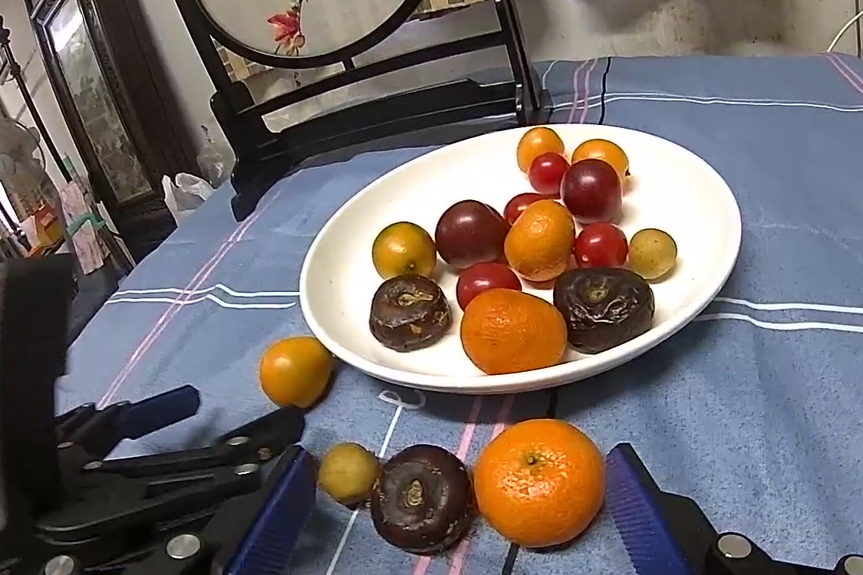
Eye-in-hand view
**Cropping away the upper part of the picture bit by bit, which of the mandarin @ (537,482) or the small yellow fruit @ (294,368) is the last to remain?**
The mandarin.

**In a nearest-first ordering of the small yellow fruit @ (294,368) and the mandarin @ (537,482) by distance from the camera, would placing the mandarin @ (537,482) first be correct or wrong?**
Correct.

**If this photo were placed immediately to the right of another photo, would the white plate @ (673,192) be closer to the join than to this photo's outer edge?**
No.

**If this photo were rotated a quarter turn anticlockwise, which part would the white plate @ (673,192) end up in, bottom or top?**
Top.

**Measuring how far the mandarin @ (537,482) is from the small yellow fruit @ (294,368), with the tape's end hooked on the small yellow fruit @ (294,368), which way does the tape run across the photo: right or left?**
Right.

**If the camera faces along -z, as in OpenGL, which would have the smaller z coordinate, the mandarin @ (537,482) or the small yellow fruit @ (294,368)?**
The small yellow fruit.

